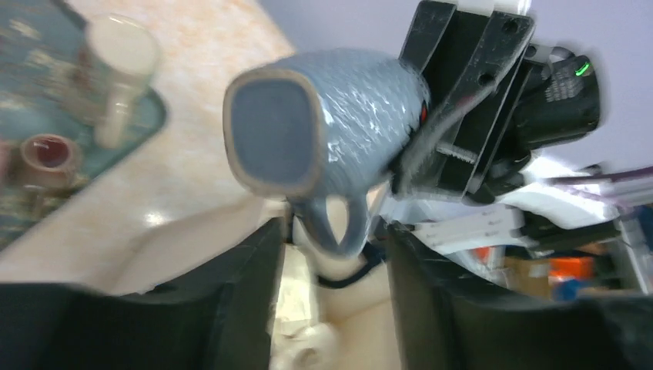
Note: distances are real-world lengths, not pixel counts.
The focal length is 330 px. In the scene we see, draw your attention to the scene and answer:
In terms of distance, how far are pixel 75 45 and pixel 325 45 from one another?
0.522 metres

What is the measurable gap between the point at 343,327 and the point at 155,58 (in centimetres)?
42.5

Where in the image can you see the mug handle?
[332,223]

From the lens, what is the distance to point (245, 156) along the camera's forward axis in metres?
0.111

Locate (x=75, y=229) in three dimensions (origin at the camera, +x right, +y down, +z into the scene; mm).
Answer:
(-322, 56, 414)

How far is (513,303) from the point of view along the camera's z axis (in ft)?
0.198

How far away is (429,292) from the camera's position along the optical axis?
78 millimetres

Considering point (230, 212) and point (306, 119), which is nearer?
point (306, 119)

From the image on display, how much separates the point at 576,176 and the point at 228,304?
18.25 inches

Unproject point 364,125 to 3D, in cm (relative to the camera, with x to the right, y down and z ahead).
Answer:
(1.1, -2.1, 11.5)

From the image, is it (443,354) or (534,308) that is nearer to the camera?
(534,308)

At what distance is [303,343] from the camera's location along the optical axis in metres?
0.419

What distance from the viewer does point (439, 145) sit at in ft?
0.540

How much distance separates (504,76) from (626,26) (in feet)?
2.067

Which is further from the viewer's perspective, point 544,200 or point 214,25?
point 214,25

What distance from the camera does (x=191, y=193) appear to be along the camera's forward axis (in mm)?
527

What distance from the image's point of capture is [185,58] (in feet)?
1.907

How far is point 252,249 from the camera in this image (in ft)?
0.342
